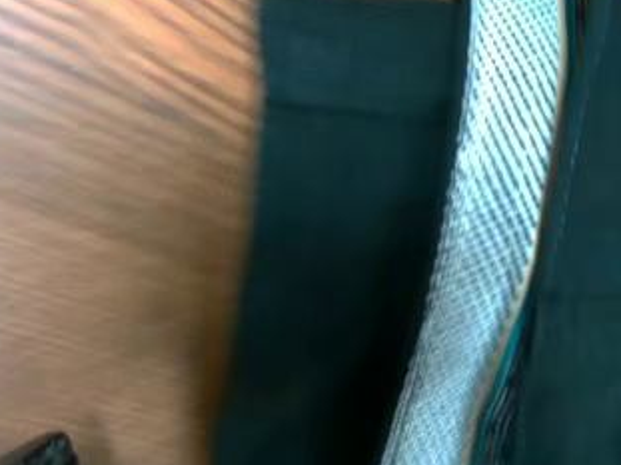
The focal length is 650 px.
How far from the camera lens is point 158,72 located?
11.0 centimetres

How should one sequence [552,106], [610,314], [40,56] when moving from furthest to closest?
[610,314] → [552,106] → [40,56]

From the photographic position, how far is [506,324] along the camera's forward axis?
130 mm

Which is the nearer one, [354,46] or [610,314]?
[354,46]

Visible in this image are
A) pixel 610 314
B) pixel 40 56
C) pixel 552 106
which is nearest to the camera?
pixel 40 56

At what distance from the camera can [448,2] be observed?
123 millimetres

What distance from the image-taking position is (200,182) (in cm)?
11.5

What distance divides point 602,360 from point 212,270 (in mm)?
97

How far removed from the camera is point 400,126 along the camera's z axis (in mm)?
124

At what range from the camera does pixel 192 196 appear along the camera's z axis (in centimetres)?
11.4

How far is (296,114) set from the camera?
11.8 cm

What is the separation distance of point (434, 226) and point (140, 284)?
5.6cm

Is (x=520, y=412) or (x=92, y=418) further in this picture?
(x=520, y=412)

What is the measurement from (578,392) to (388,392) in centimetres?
5.2

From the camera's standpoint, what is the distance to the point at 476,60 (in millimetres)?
123

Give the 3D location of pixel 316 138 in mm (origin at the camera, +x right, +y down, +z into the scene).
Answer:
(1, -17, 120)

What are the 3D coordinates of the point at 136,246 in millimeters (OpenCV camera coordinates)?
(-28, 2, 113)

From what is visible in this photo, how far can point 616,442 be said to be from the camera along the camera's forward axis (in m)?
0.15

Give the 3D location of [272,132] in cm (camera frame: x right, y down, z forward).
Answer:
(-0.6, -1.8, 11.7)

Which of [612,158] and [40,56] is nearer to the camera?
[40,56]

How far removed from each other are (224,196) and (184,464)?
4.9 centimetres
